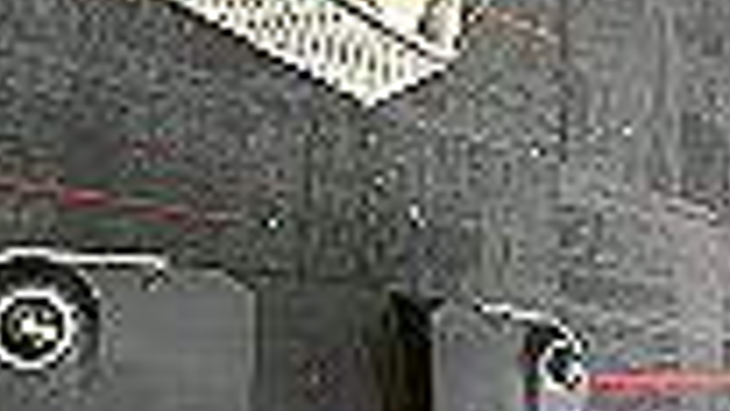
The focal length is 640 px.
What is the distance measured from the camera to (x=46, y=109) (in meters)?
0.702

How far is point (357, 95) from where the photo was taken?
0.950 m

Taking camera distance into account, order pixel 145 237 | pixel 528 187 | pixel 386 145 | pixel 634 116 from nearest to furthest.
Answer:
pixel 145 237
pixel 386 145
pixel 528 187
pixel 634 116

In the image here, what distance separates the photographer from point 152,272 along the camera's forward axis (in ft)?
1.622

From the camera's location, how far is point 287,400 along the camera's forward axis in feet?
1.849

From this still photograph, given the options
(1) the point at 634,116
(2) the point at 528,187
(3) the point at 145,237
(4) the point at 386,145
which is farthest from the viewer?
(1) the point at 634,116

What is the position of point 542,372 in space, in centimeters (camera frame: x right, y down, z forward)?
(19.4, 18.4, 70.9)

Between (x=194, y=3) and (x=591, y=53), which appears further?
(x=591, y=53)

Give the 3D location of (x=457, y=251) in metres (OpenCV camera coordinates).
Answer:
(0.147, 0.075, 1.039)

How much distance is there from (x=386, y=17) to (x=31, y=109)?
0.425 meters

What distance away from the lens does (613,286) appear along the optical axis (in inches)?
49.20

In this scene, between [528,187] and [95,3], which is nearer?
[95,3]

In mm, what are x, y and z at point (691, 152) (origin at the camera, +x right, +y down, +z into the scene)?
(717, -115, 1480)

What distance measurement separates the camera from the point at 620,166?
1322mm

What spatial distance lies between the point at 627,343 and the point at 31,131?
1095 millimetres

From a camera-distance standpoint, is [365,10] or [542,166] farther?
[542,166]

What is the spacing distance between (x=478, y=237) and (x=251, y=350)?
61.2 cm

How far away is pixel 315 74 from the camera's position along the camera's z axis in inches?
36.02

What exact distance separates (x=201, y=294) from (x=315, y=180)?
407mm

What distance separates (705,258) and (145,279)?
1.324 m

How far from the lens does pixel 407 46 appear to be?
2.677 ft

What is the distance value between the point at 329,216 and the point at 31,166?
395 mm

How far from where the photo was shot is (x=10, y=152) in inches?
26.46
